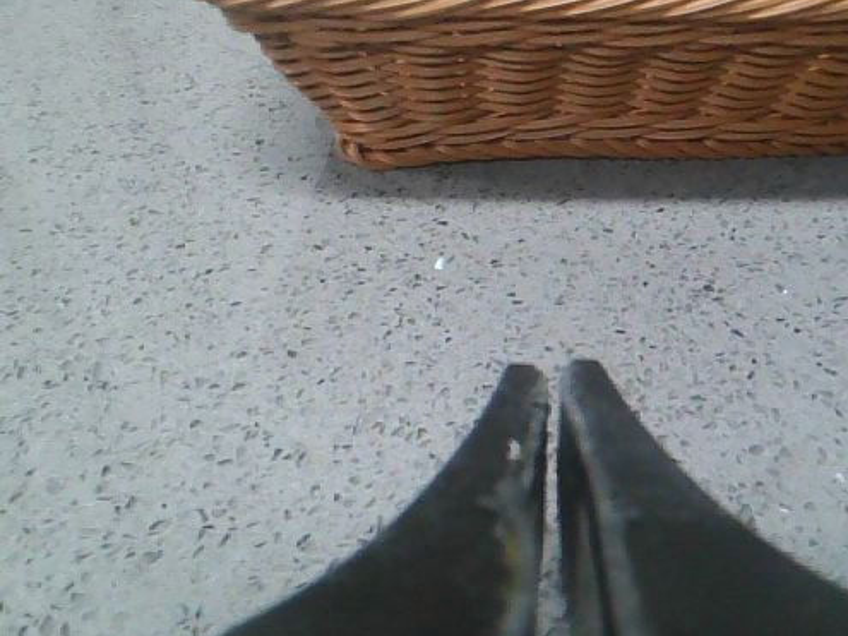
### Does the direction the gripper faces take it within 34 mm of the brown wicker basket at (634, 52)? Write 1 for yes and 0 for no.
0

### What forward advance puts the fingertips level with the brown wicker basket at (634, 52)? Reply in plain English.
The brown wicker basket at (634, 52) lies ahead of the gripper tips, along the gripper axis, by 119 mm.

